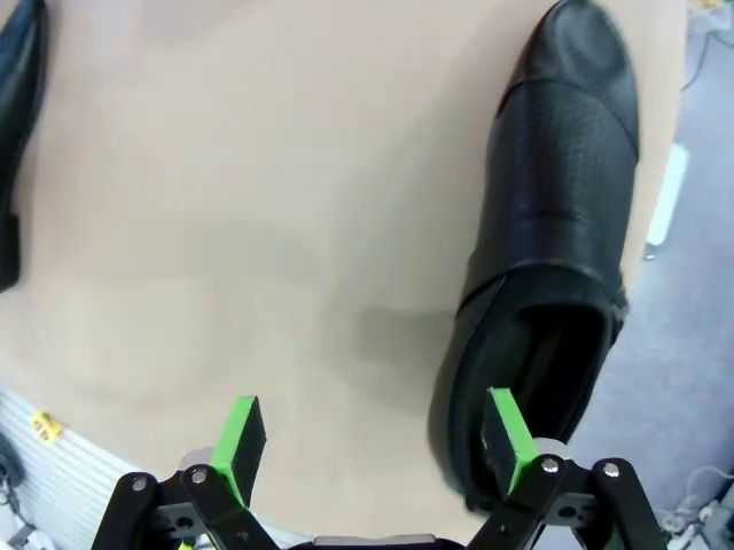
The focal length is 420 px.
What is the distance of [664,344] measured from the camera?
111.3cm

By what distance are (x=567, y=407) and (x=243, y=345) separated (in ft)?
0.661

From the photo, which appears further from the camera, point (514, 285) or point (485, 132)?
point (485, 132)

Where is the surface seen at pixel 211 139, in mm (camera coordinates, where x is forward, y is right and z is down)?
(239, -97, -89)

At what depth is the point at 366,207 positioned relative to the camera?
237 millimetres

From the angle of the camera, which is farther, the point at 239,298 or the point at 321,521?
the point at 321,521

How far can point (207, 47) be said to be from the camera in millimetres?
225

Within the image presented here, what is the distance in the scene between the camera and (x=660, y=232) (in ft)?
2.074

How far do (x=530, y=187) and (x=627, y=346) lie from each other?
1263 millimetres

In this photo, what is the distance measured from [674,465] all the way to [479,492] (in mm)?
1662

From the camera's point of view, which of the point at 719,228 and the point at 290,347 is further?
the point at 719,228

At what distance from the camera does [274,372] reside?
27.1 cm

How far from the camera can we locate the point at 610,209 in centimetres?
16.1

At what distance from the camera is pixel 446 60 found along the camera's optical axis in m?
0.210

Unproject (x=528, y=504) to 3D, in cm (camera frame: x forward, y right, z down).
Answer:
(7.9, 3.6, 5.0)

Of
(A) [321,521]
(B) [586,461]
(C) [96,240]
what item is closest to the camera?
(C) [96,240]

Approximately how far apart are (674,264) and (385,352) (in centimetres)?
125.2

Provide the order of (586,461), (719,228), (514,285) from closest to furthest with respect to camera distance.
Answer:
(514,285) → (719,228) → (586,461)

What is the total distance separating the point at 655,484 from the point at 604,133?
1.709 metres

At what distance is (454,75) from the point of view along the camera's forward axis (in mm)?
212

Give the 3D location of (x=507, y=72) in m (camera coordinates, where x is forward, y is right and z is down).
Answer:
(0.207, 0.080, -0.119)

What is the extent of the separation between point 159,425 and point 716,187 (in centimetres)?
152.6

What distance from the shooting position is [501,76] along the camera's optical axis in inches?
8.19
